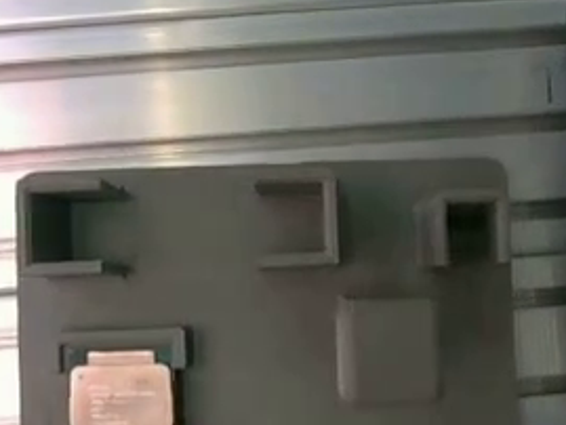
* **camera range to the cpu at (125, 409):** 350 mm
* **the grey fixture tray at (272, 278) range from camera:** 367 mm
* **camera range to the point at (137, 83):** 384 mm
* **the point at (125, 163) camera range:** 382 mm
* **the point at (564, 45) z-depth:** 379 mm
* **distance the cpu at (125, 409) to the grey fixture tray at (272, 278):** 83 mm
